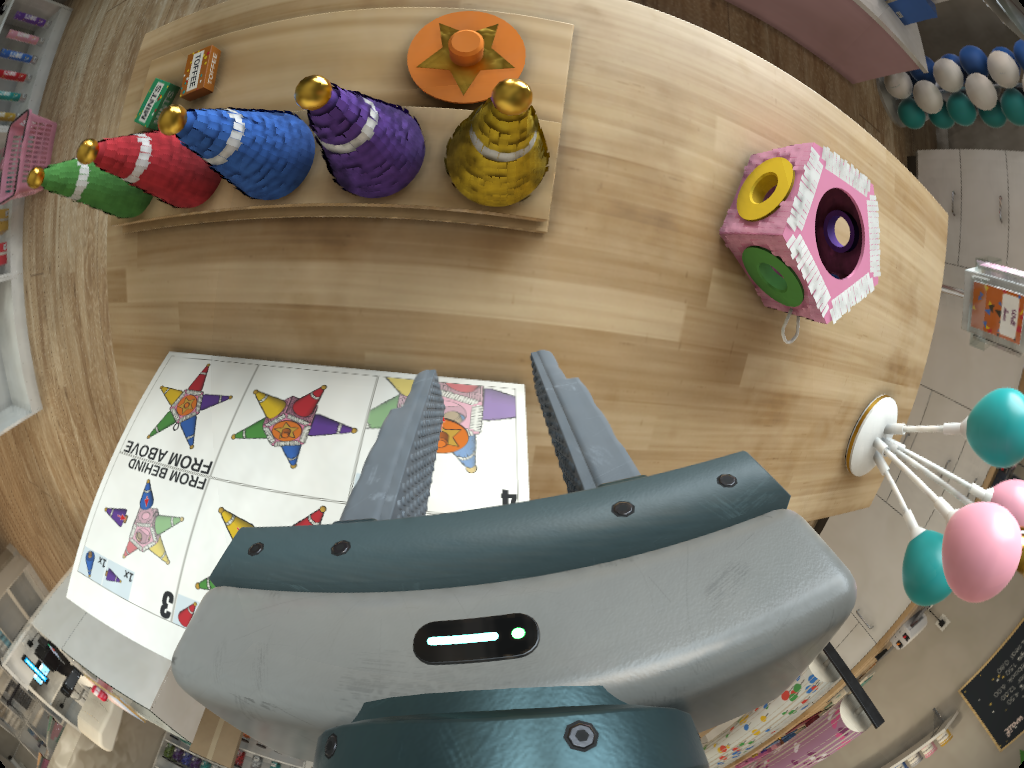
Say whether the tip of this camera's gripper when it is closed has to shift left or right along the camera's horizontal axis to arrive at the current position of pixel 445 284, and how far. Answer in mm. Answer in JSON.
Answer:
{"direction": "left", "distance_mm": 48}

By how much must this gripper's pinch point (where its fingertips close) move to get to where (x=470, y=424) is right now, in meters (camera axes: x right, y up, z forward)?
(-0.023, -0.038, 0.128)

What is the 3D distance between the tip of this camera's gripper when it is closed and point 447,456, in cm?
12.7

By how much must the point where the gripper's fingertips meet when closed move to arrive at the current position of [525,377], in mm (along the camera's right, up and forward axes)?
(27, 5, 172)

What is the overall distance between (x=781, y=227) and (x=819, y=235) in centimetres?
18.3

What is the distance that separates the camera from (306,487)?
269mm

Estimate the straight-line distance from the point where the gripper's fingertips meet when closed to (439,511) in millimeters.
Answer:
129

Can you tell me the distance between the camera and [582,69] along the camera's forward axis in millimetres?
278

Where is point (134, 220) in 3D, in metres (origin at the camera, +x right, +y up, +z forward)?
(-0.413, 0.179, 0.244)

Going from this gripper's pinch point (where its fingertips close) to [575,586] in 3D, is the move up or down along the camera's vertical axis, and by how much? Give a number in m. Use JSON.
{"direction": "down", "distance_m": 0.034}

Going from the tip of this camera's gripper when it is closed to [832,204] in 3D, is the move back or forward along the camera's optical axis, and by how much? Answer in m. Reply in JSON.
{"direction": "forward", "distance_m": 0.096}

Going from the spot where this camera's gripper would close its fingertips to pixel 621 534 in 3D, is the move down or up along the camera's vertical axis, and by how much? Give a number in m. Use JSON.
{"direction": "down", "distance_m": 0.029}

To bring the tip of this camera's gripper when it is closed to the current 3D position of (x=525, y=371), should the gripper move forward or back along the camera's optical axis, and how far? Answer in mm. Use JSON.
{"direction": "forward", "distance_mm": 170}

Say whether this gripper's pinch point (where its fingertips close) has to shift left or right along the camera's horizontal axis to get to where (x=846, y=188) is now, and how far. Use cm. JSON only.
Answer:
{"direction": "right", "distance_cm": 34.1}

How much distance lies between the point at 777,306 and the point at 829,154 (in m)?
0.181

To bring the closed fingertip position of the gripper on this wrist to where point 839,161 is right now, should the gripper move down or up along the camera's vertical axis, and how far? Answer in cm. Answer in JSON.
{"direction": "up", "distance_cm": 21.2}

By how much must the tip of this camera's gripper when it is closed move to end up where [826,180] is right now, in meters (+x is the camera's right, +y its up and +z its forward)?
(0.306, 0.187, 0.027)

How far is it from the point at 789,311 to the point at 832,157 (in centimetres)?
17.1

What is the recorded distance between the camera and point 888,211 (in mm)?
342

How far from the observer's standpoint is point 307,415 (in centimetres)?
31.1
